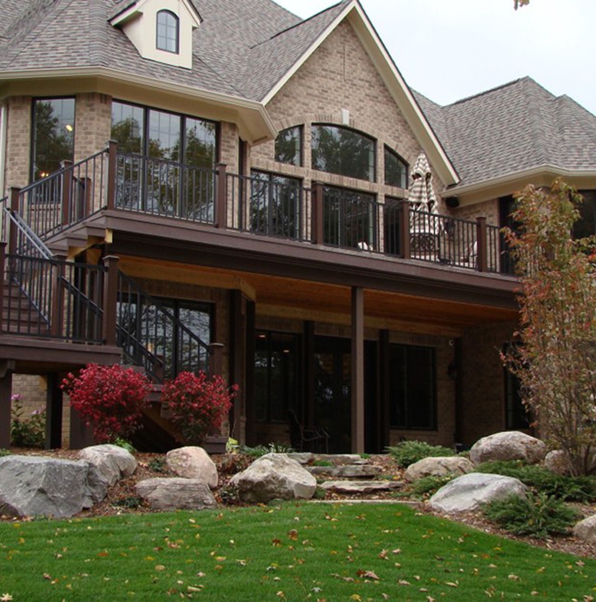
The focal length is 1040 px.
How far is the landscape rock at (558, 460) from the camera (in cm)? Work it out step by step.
Endpoints: (543, 463), (569, 463)
Actual size ≈ 31.0 cm
Apparent size = 569 − 543 = 26 px
Depth = focal length × actual size ÷ apparent size = 1040 × 31.0 ÷ 26 = 1240.0 cm
